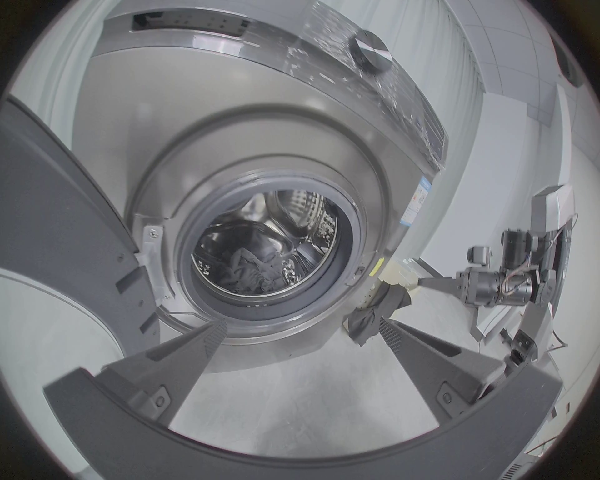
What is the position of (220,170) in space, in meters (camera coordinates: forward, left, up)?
(0.154, 0.085, 0.073)

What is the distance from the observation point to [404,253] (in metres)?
1.739

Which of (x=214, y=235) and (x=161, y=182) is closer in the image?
(x=161, y=182)

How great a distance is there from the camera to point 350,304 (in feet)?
1.440

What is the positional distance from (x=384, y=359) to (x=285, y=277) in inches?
26.79

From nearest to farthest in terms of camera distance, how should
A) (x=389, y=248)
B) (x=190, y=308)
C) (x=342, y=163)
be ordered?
(x=342, y=163) < (x=190, y=308) < (x=389, y=248)

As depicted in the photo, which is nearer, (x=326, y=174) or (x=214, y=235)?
(x=326, y=174)

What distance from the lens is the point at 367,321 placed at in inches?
23.62

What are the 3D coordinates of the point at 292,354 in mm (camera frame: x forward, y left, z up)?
(503, 30, -411)

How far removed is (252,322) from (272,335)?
86 millimetres

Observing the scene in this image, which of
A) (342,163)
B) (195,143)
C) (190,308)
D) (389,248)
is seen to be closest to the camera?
(195,143)

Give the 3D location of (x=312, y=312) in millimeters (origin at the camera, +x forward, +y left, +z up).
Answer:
(385, -30, -182)

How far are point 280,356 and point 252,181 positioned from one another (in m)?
0.555

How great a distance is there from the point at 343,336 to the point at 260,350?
49.5cm

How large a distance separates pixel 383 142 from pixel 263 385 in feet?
2.383

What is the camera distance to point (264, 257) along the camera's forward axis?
620 mm

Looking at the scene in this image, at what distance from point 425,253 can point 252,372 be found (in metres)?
2.571

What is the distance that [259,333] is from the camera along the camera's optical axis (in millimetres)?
347

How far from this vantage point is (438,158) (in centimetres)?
24.9

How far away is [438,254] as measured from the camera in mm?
1869

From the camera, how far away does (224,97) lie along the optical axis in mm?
109

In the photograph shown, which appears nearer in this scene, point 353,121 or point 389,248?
point 353,121

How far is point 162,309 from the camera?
0.212 m
